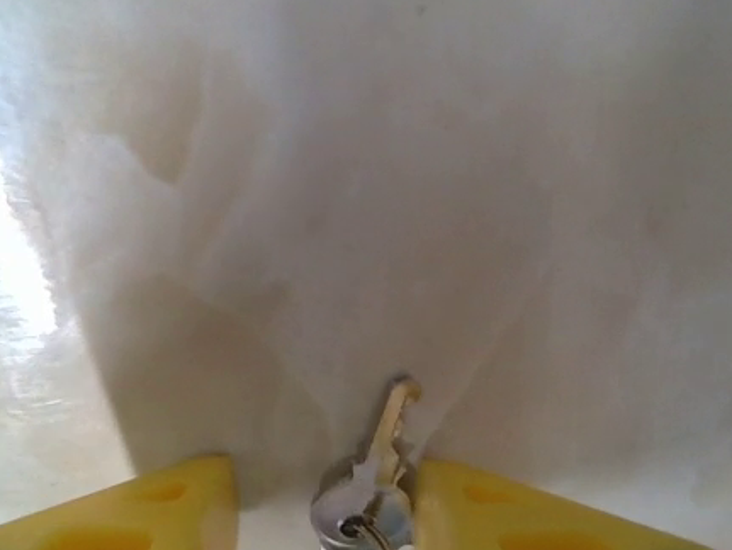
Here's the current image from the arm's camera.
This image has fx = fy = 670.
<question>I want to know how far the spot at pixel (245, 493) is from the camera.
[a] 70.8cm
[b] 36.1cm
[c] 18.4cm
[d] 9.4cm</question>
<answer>[d] 9.4cm</answer>
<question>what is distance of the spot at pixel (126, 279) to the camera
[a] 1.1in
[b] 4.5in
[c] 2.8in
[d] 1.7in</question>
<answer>[c] 2.8in</answer>
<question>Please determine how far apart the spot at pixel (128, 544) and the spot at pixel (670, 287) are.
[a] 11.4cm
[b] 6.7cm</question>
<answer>[b] 6.7cm</answer>
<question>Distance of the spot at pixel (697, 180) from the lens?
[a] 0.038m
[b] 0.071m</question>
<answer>[b] 0.071m</answer>
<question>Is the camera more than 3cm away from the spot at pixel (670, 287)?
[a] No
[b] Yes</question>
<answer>[b] Yes</answer>
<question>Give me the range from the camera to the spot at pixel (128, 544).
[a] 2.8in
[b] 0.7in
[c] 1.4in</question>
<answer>[a] 2.8in</answer>
